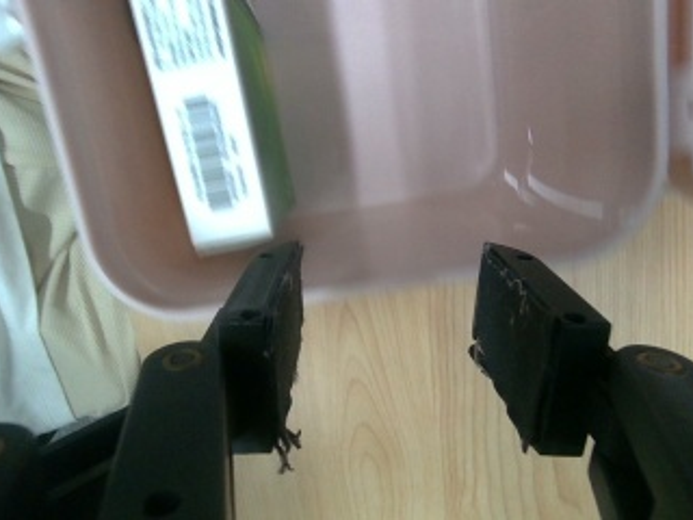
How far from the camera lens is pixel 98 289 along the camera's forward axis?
308 millimetres

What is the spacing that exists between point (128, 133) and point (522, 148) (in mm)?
176

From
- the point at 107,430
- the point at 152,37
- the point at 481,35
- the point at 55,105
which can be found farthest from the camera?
the point at 481,35

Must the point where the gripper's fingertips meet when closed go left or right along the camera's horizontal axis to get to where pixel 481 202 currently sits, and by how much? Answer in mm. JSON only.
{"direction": "right", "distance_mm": 61}

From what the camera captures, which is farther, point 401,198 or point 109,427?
point 401,198

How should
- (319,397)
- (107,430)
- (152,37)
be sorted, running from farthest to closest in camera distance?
(319,397) > (152,37) > (107,430)

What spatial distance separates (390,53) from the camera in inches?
9.13

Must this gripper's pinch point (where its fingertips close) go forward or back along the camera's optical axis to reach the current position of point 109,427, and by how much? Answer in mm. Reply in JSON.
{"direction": "back", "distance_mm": 47}

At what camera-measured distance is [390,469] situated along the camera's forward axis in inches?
11.59

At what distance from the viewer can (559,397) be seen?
7.5 centimetres

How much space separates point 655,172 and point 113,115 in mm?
152

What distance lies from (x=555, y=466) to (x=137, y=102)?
30.1cm

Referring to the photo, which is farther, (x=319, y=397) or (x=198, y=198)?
(x=319, y=397)

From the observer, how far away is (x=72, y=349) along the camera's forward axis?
30.7 cm

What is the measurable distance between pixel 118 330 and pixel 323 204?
6.66 inches

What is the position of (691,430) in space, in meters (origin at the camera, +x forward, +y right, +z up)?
(0.055, 0.040, -0.020)

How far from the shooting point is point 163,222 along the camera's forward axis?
0.153 meters

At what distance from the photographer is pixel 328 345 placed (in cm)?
27.4

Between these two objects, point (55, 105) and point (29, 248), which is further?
point (29, 248)

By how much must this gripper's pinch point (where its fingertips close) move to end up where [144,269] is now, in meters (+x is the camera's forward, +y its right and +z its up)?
(0.028, -0.069, 0.004)

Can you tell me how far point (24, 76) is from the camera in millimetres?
280

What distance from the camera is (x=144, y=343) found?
27.5 centimetres

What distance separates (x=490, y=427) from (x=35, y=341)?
0.960 ft

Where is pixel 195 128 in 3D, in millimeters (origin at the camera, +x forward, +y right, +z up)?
(153, -49, 43)

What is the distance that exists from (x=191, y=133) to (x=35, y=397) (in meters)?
0.283

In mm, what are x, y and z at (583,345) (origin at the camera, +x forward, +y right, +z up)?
(72, 36, -13)

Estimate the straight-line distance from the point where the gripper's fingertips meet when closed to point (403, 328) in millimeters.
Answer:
163
